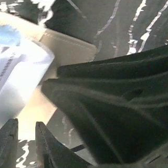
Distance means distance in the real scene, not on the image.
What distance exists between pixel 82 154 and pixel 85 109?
23.6 centimetres

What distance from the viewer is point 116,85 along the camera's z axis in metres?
0.124

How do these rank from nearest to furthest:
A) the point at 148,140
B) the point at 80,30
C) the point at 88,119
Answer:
the point at 148,140
the point at 88,119
the point at 80,30

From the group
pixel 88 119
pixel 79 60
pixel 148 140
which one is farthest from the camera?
pixel 79 60

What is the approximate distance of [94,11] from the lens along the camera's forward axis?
0.162 meters

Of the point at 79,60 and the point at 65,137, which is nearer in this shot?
the point at 79,60

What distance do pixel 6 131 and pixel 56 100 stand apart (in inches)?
2.07

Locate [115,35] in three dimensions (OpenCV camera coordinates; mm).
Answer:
(24, -38, 196)

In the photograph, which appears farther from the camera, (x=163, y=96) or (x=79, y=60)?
(x=79, y=60)

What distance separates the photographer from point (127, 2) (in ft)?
0.576

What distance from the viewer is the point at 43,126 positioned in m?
0.128

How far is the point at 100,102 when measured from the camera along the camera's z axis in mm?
133

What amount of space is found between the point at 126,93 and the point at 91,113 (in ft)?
0.118

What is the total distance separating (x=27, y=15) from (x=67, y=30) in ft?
0.116

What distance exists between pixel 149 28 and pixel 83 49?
6.7cm

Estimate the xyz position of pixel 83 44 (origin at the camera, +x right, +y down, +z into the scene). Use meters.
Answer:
(-0.001, -0.030, 0.180)

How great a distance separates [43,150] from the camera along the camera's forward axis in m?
0.095

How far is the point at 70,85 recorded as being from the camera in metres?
0.142

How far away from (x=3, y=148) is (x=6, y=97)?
0.164ft

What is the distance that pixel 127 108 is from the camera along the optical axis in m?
0.121

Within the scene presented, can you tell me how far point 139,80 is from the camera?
118 millimetres

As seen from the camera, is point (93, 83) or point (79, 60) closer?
point (93, 83)

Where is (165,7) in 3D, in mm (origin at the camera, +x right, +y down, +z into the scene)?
(63, -62, 207)
